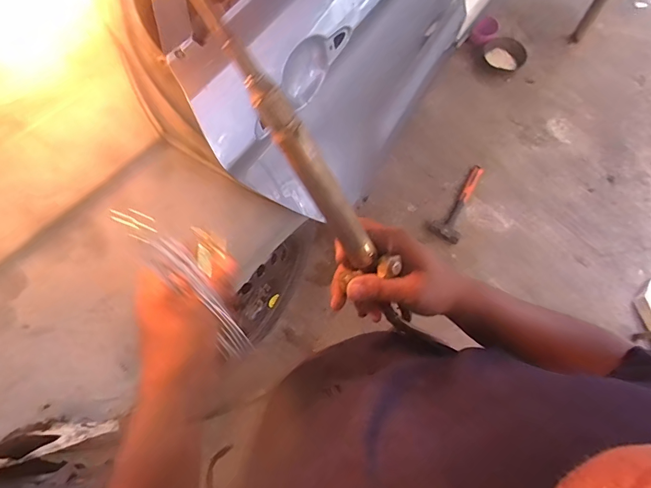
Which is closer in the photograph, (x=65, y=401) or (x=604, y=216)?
(x=65, y=401)

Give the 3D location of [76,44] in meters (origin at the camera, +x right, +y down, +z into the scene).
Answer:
(-0.313, -0.250, 0.517)

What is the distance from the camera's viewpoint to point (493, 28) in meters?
1.90

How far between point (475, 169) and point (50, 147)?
5.168ft

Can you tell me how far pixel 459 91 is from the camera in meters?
1.81

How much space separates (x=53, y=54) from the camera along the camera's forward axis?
0.51m

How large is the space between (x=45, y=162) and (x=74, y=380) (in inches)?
15.62

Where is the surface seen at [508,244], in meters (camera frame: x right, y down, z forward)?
(0.727, 0.001, 1.636)

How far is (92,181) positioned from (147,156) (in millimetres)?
81

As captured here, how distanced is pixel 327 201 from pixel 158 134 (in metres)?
0.34

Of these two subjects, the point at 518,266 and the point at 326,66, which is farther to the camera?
the point at 518,266

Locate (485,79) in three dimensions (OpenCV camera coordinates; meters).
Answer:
(0.723, -0.746, 1.861)

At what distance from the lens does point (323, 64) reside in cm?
67.2

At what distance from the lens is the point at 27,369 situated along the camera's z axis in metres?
0.63

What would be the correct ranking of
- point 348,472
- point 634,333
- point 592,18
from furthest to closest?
1. point 592,18
2. point 634,333
3. point 348,472

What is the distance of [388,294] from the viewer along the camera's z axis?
40.4 cm

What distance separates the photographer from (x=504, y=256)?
5.323 feet

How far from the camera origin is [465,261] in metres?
1.62

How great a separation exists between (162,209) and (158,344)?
36.8cm

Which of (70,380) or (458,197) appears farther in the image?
(458,197)

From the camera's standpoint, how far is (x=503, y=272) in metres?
1.60

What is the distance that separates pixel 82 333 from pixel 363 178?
48.64 inches

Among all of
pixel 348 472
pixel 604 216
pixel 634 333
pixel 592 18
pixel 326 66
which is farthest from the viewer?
pixel 592 18
